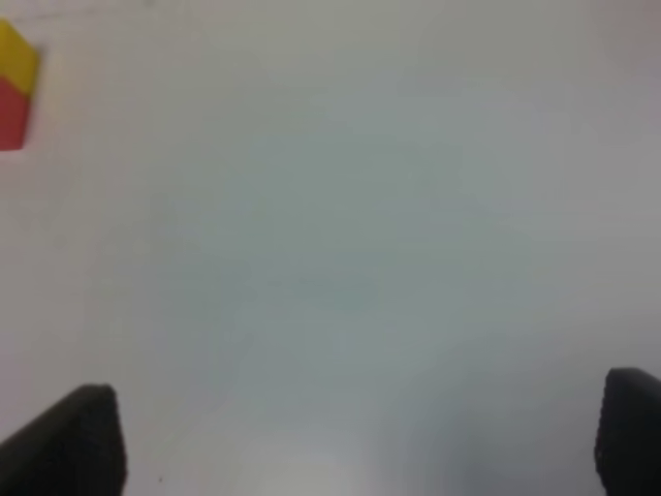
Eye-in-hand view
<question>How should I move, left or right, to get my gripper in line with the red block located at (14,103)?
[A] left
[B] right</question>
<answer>A</answer>
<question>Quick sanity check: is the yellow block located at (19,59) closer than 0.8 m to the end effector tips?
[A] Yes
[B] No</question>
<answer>A</answer>
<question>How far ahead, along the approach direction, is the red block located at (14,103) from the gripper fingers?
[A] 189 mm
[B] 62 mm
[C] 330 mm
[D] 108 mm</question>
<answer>C</answer>
